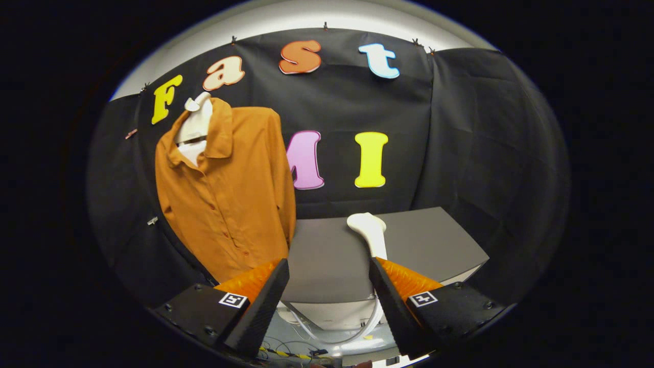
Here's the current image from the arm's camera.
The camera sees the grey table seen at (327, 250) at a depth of 0.395 metres.
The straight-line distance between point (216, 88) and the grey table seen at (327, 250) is 0.917 metres.
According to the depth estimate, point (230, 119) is 0.281 metres from the camera.
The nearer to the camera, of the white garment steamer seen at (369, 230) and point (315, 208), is the white garment steamer seen at (369, 230).
